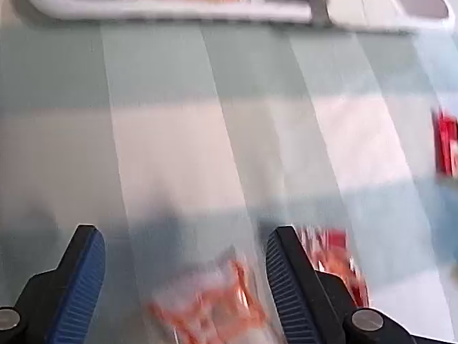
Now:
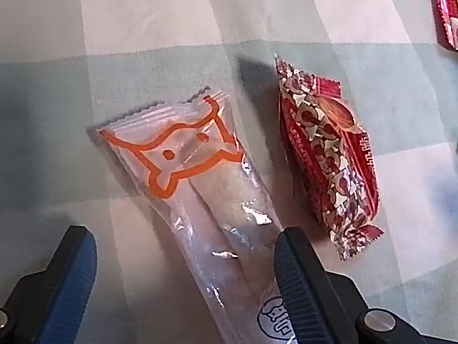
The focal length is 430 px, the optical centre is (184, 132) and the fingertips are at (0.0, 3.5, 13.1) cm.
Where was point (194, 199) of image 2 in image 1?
out of view
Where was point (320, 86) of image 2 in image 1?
[328, 237]
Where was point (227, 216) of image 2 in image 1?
out of view
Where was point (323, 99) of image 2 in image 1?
[331, 250]
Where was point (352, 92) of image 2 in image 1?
[355, 239]
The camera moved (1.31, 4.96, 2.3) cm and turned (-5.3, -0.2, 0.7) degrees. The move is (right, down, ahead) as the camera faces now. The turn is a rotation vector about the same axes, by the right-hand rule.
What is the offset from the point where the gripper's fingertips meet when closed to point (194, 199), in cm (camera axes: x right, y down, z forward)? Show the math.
Same point in image 1: out of view, so can't triangulate
Depth by eye ≈ 12.7 cm
Right of the camera = (x − centre x) × depth ÷ focal length = (194 − 184) × 12.7 ÷ 430 = 0.3 cm
Down from the camera = (y − centre y) × depth ÷ focal length = (199 − 132) × 12.7 ÷ 430 = 2.0 cm
From the fingertips = (right, down, depth) − fingertips = (0.3, 2.0, 12.7) − (0.0, 3.5, 13.1) = (0.3, -1.5, -0.4) cm
Between the fingers? maybe
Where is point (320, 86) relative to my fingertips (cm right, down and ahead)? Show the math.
Same point in image 1: (328, 237)
Lens distortion: too large to triangulate
Depth by eye ≈ 16.0 cm
Right of the camera ≈ 5.3 cm
Down from the camera ≈ -1.8 cm
From the fingertips = (right, down, depth) − fingertips = (5.3, -1.8, 16.0) − (0.0, 3.5, 13.1) = (5.3, -5.3, 2.9) cm
Between the fingers? no
